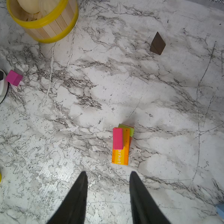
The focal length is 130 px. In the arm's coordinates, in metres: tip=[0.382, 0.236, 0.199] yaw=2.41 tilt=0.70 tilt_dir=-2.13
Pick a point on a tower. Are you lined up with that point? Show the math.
Tower: pixel (120, 143)
Going straight down, the gripper lands at: (118, 155)
Offset right in the picture ~ 0.006 m
Offset up in the picture ~ 0.020 m
Picture right, in the arm's axes = (cos(yaw), sin(yaw)) = (cos(2.41), sin(2.41)) = (-0.744, 0.668)
Picture up, in the arm's axes = (-sin(yaw), cos(yaw)) = (-0.668, -0.744)
Move = offset right * picture right + offset up * picture up = 0.006 * (-0.744, 0.668) + 0.020 * (-0.668, -0.744) = (-0.018, -0.011) m
Target = tip + move = (0.382, 0.236) + (-0.018, -0.011) = (0.364, 0.225) m
Length of the move = sqrt((-0.018)**2 + (-0.011)**2) = 0.021 m
Lined up (within 0.02 m)? 0.021 >= 0.02, so no
